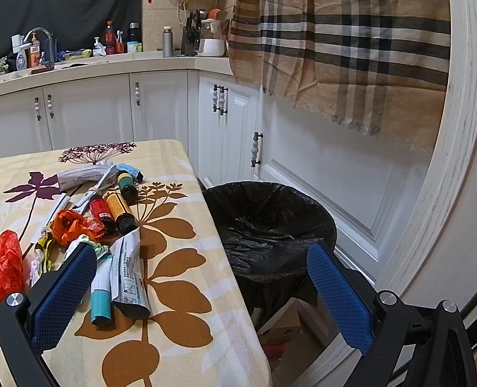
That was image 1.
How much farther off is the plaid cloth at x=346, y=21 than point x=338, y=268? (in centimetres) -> about 25.4cm
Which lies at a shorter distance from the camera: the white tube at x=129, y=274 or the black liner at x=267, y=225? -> the white tube
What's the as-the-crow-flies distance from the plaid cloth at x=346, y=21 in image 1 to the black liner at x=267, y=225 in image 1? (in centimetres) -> about 45.0cm
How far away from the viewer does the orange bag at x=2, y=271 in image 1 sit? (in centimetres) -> about 14.3cm
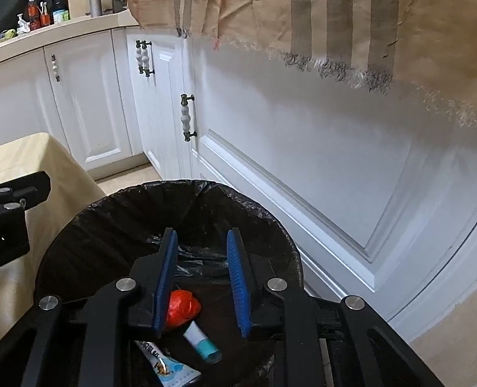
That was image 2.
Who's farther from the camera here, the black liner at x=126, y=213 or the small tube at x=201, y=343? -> the black liner
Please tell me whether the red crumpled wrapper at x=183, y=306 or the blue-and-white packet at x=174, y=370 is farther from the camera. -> the red crumpled wrapper
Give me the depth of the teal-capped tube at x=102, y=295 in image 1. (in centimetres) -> about 18.2cm
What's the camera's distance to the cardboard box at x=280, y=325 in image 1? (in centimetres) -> about 53.9cm
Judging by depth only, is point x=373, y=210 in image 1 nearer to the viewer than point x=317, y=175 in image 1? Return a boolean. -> true
